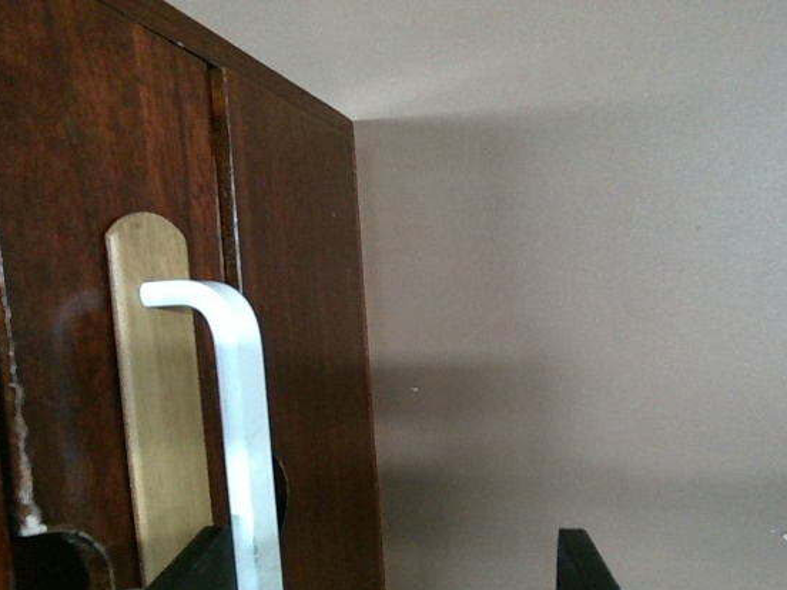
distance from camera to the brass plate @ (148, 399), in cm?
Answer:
roughly 15.9 cm
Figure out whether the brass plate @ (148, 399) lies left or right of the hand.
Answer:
left
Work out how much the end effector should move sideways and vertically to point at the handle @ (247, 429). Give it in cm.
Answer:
4.0 cm to the left, 4.1 cm up
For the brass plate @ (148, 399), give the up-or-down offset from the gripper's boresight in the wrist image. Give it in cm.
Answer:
4.8 cm up
